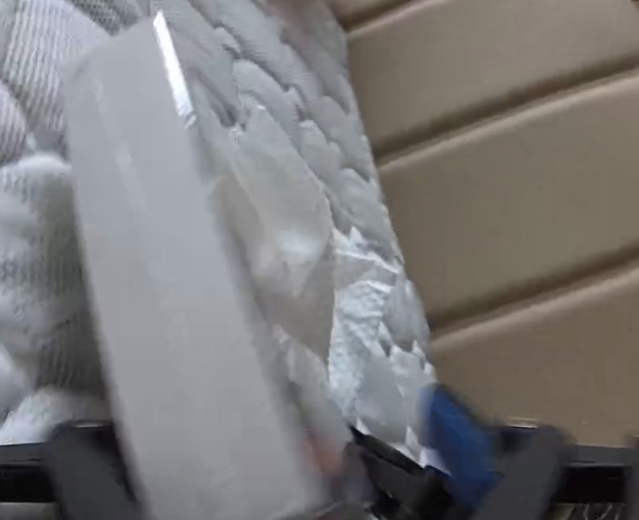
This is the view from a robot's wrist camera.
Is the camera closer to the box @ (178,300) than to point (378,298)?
Yes
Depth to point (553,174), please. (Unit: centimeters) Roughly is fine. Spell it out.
Fifty centimetres
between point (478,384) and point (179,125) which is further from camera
Point (478,384)
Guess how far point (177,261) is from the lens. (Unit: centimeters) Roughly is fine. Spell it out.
Twelve centimetres
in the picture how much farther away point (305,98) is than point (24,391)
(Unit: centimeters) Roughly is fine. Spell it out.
Twenty-eight centimetres
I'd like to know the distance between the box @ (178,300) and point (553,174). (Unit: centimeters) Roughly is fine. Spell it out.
Forty-seven centimetres
